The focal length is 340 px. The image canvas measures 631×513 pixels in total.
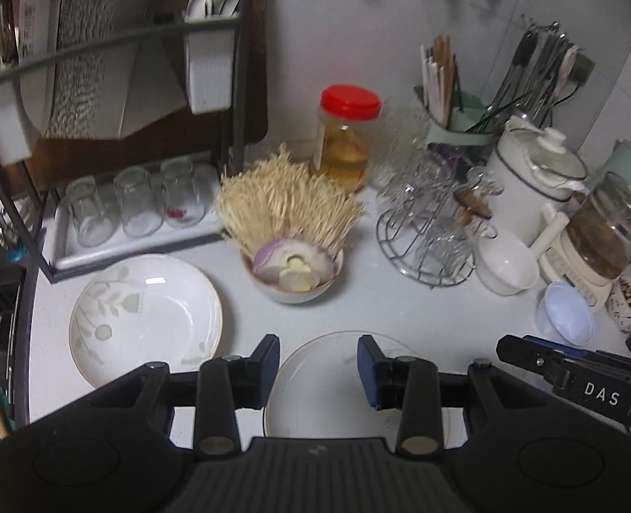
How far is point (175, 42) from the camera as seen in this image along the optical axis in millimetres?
271

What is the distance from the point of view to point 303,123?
0.561 metres

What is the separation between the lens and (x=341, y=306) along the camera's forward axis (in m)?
0.440

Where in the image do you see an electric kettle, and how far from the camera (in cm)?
(537,176), 46.4 cm

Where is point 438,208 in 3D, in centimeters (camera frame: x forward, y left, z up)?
(43.4, -16.1, 6.4)

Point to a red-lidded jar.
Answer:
(348, 135)

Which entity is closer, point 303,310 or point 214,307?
point 214,307

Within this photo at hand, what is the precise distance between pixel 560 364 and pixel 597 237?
0.498 meters

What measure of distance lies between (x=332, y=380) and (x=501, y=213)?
42.3 centimetres

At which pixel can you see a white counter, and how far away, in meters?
[412,305], 0.459 meters

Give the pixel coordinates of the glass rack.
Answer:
(426, 245)

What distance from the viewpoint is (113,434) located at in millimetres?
56

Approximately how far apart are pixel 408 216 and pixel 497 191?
0.461ft

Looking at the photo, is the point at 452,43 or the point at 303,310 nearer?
the point at 303,310

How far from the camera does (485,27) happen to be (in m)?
0.493

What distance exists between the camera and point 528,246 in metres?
0.558

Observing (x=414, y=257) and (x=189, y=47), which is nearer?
(x=189, y=47)

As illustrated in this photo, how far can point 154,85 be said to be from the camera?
0.296 m

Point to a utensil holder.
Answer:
(459, 111)

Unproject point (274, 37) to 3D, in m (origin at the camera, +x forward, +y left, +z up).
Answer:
(0.425, 0.059, 0.316)

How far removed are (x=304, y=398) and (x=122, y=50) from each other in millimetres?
393

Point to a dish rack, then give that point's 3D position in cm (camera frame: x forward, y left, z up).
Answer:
(105, 45), at (22.0, 18.6, 18.7)

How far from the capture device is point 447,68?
43.7cm
